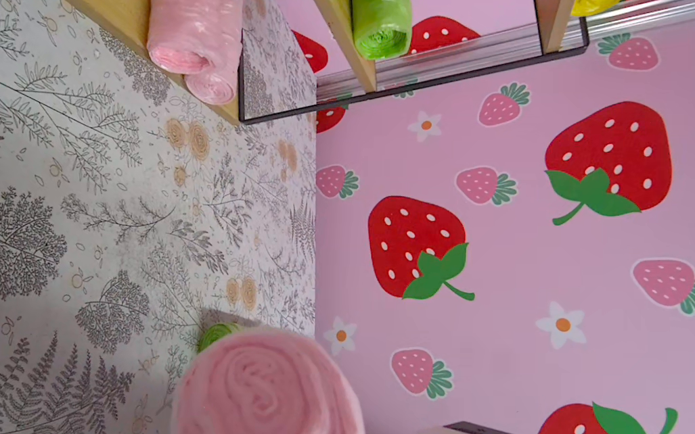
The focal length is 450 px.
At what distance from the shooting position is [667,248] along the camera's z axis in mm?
698

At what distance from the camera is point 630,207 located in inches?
28.51

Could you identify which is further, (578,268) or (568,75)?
(568,75)

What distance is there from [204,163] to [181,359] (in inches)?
7.18

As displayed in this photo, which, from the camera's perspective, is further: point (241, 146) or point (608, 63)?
point (608, 63)

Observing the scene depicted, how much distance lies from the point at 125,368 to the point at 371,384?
1.582 feet

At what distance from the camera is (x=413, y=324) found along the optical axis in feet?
2.448

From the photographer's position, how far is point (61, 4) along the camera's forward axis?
0.957 feet

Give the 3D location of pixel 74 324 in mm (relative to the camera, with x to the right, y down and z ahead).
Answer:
(-182, 67, 279)

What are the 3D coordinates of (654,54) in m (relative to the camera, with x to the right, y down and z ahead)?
(0.472, -0.240, 0.789)

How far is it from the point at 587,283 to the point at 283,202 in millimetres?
449

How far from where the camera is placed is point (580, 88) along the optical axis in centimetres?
80.1

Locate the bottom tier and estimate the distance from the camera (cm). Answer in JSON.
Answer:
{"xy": [135, 0], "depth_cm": 35.5}

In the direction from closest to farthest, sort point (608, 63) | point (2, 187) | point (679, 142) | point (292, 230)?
1. point (2, 187)
2. point (292, 230)
3. point (679, 142)
4. point (608, 63)

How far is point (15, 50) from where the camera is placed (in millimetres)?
255

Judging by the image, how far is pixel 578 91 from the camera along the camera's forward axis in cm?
80.0

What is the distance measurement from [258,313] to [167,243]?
18.5 centimetres

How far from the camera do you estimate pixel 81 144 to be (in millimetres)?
299
